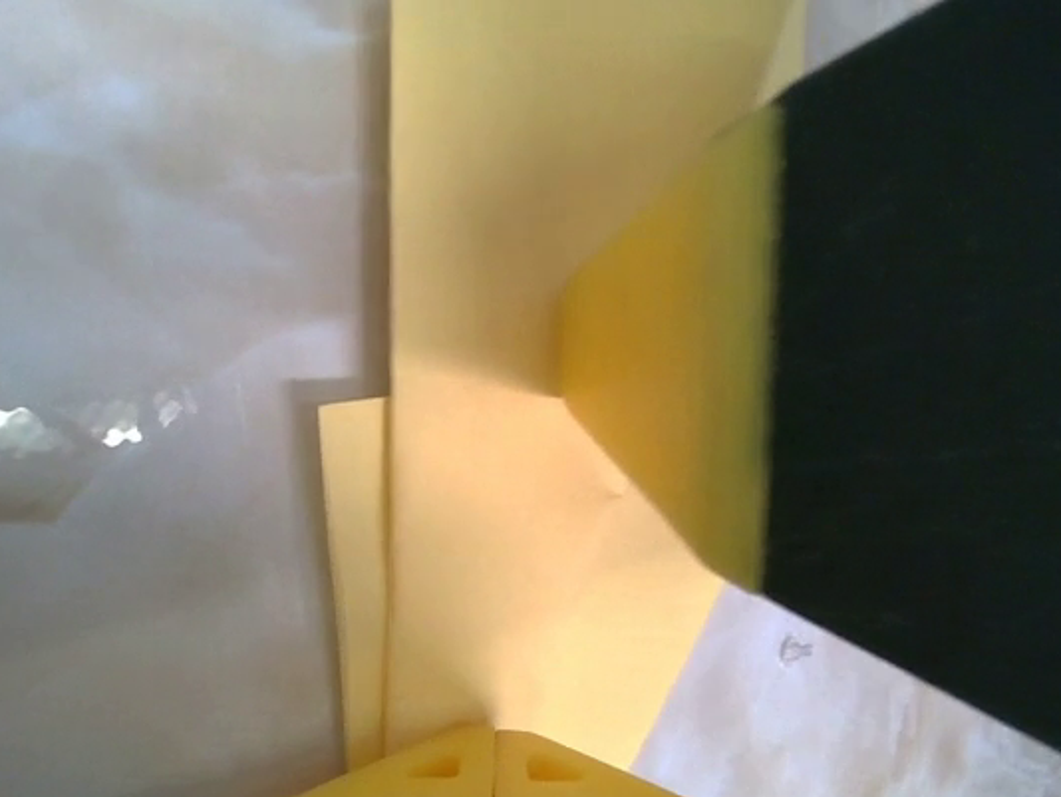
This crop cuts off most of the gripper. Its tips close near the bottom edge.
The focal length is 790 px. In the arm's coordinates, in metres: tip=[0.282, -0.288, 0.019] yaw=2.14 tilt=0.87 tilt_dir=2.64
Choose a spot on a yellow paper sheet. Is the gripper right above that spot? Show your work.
Yellow paper sheet: pixel (553, 605)
Spot straight below the gripper: (468, 757)
Error right in the image ≈ 0.015 m
Error up in the image ≈ 0.018 m
Image right, in the arm's axes = (cos(yaw), sin(yaw)) = (cos(2.14), sin(2.14)) = (-0.539, 0.842)
Image up, in the arm's axes = (-sin(yaw), cos(yaw)) = (-0.842, -0.539)
Move = error right · image right + error up · image up = 0.015 · (-0.539, 0.842) + 0.018 · (-0.842, -0.539) = (-0.023, 0.003) m
Target = tip + move = (0.282, -0.288) + (-0.023, 0.003) = (0.259, -0.285) m
Distance to move = √((-0.023)² + 0.003²) = 0.023 m
Lined up (within 0.02 m)? 0.023 ≥ 0.02, so no
